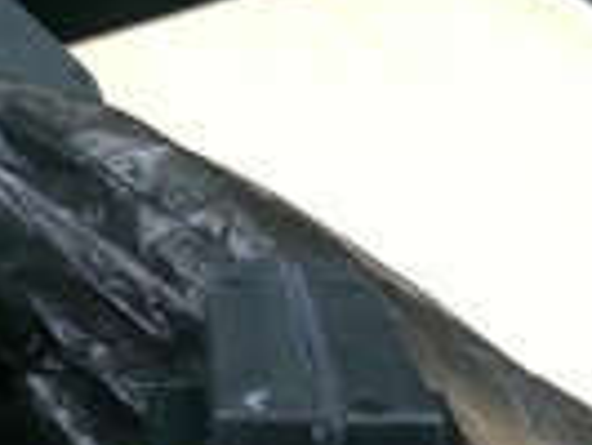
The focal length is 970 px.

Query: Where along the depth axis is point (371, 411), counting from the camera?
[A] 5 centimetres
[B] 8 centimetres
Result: B
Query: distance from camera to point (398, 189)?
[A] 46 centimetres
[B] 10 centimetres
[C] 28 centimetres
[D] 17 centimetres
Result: A
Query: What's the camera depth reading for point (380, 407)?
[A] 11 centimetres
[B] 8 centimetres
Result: B
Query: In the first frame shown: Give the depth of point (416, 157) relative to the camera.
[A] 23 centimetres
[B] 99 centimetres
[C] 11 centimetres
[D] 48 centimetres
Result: D
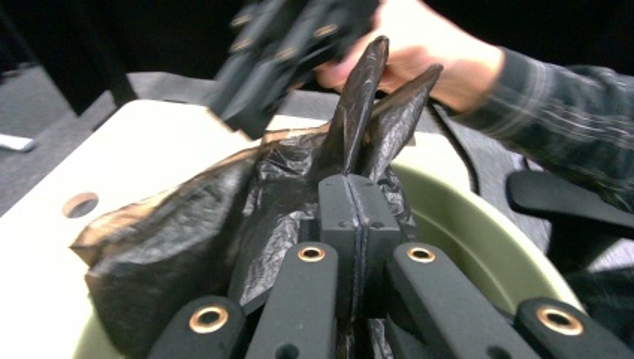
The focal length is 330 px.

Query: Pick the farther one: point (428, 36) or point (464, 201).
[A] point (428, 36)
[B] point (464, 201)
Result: A
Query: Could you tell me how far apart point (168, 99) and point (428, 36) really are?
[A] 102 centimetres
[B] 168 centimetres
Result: B
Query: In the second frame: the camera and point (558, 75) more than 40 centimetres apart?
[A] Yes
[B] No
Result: B
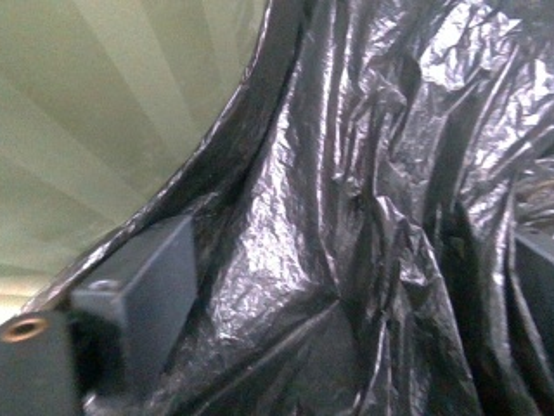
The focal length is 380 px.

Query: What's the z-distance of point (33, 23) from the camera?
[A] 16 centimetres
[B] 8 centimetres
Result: A
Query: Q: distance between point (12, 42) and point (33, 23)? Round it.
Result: 1 centimetre.
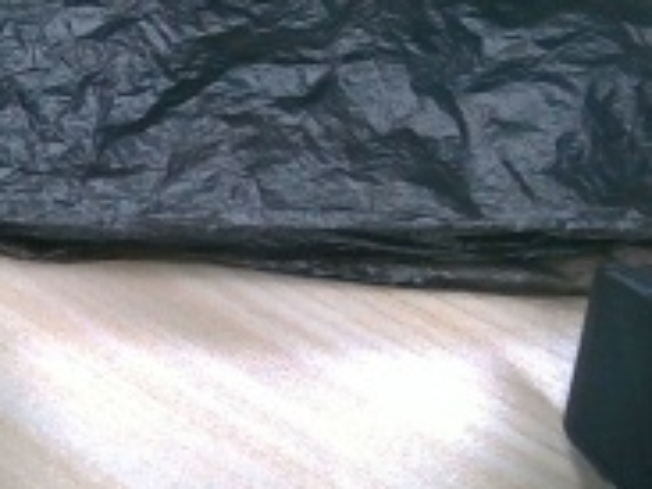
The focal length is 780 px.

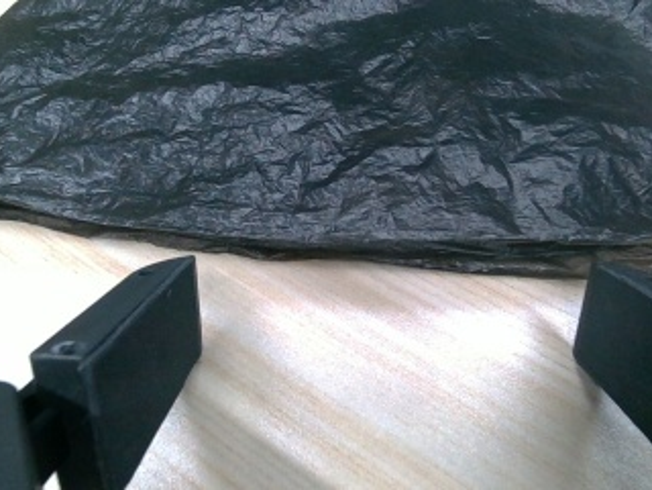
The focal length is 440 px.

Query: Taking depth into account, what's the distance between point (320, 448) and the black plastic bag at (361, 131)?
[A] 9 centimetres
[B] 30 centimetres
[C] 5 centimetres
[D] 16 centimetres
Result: A
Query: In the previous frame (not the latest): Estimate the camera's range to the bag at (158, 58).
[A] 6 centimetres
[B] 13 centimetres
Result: B
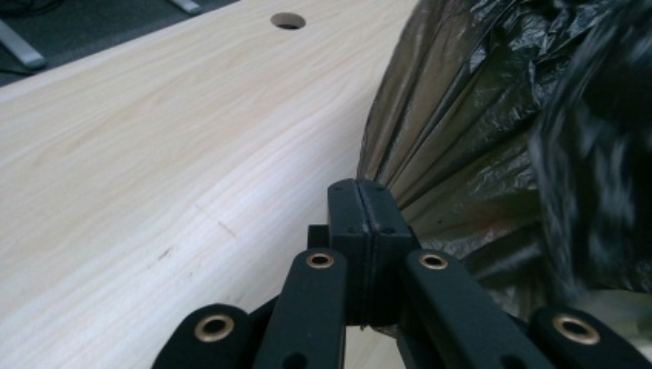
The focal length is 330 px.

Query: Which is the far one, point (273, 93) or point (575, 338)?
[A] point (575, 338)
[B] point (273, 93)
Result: B
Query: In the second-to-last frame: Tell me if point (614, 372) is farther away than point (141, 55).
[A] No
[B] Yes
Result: A
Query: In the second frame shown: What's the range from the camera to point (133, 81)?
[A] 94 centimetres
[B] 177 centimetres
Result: B
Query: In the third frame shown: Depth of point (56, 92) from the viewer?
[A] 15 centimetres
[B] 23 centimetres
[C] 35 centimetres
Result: A
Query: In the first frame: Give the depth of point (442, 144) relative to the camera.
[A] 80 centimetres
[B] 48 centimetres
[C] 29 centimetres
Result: B
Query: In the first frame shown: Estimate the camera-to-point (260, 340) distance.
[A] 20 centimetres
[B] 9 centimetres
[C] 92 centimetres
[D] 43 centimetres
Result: B
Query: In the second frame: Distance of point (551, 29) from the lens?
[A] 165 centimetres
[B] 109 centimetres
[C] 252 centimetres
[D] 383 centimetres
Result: B
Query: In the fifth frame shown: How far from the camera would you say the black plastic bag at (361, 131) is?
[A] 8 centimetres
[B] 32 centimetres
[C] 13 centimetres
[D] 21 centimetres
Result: C
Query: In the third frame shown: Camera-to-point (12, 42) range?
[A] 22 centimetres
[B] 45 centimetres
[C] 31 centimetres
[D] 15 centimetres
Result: D
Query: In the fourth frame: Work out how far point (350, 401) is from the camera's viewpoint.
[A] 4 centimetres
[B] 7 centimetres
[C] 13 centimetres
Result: C
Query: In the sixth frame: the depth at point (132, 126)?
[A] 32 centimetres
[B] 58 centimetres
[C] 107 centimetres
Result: A
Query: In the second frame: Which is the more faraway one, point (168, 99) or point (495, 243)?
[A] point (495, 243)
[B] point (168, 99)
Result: B
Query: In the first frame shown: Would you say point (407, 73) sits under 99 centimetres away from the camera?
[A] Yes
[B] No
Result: A
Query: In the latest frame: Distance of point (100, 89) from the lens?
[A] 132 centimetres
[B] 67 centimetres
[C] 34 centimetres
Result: C
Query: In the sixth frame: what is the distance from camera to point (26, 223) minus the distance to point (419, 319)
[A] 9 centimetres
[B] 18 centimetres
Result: B
